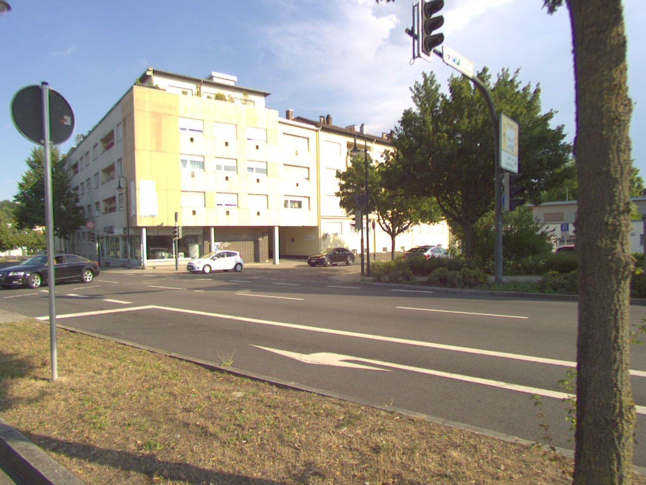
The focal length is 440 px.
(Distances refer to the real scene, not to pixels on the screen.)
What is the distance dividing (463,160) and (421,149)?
5.56 feet

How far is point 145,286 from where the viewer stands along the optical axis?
18896 mm

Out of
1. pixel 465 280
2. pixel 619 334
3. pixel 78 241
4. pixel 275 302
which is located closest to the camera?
pixel 619 334

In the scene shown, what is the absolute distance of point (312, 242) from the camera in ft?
143

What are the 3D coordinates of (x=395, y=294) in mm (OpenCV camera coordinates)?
(2258, 1588, 13913)

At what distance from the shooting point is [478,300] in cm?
1208

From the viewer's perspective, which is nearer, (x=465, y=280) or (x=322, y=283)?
(x=465, y=280)

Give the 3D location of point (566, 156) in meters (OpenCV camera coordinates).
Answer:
(9.41, -3.24, 17.56)

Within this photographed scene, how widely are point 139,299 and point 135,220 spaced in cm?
1967

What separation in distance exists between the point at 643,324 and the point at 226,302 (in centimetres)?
952

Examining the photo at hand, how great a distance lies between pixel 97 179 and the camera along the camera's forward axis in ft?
139

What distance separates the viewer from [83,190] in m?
47.6

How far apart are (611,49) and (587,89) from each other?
0.15 meters

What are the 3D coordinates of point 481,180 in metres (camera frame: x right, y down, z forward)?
(6.84, -2.60, 19.36)

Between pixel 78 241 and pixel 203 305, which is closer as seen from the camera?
pixel 203 305

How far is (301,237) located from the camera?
1754 inches

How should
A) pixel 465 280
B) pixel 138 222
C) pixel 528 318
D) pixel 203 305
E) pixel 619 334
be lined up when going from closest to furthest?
1. pixel 619 334
2. pixel 528 318
3. pixel 203 305
4. pixel 465 280
5. pixel 138 222

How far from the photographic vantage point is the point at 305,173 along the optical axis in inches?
1654

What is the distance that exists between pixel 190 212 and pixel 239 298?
71.6 feet

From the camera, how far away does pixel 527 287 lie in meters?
13.1

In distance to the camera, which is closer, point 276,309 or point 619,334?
point 619,334

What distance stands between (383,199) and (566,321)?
56.7 feet

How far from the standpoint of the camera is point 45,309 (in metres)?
11.0
